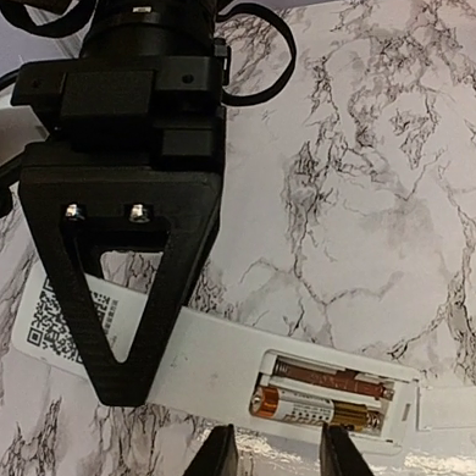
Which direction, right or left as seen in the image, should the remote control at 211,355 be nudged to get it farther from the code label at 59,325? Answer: right
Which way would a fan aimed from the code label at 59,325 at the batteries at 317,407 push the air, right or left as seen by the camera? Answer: right
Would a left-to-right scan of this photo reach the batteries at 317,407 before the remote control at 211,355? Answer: no
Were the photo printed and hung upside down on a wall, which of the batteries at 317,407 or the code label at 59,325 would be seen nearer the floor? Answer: the code label
